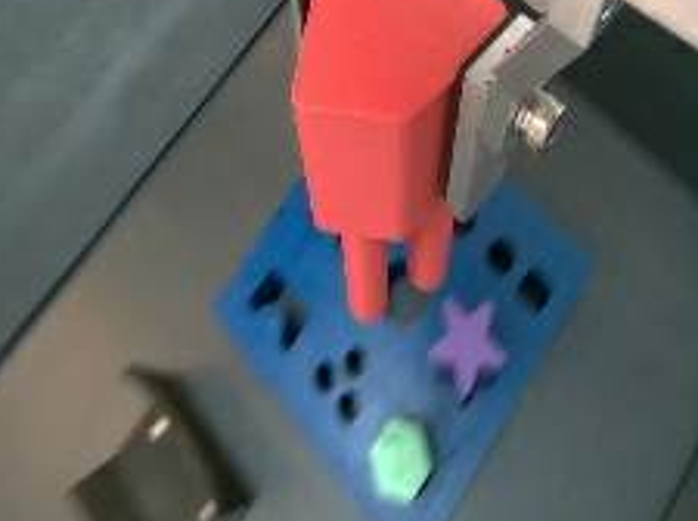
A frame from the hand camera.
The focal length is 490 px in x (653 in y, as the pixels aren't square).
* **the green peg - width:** 1.6 in.
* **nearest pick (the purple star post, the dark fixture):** The purple star post.
